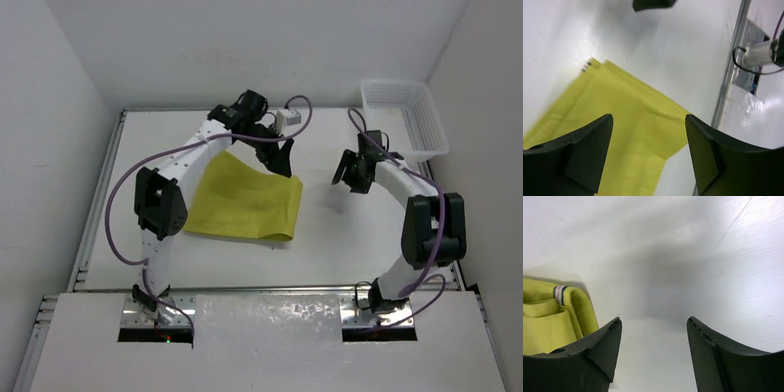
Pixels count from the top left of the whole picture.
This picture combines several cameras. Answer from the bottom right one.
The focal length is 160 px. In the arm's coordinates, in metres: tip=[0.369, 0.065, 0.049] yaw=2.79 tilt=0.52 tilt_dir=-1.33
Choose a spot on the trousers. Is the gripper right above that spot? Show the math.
Trousers: pixel (547, 322)
Spot straight below the gripper: (668, 294)
Error right in the image ≈ -0.131 m
Error up in the image ≈ -0.024 m
Image right, in the arm's axes = (cos(yaw), sin(yaw)) = (cos(2.79), sin(2.79)) = (-0.939, 0.344)
Image up, in the arm's axes = (-sin(yaw), cos(yaw)) = (-0.344, -0.939)
Move = error right · image right + error up · image up = -0.131 · (-0.939, 0.344) + (-0.024) · (-0.344, -0.939) = (0.131, -0.023) m
New position = tip + move = (0.369, 0.065) + (0.131, -0.023) = (0.500, 0.042) m
Distance to move = √(0.131² + (-0.023)²) = 0.133 m
Lined up (within 0.02 m)? 0.133 ≥ 0.02, so no
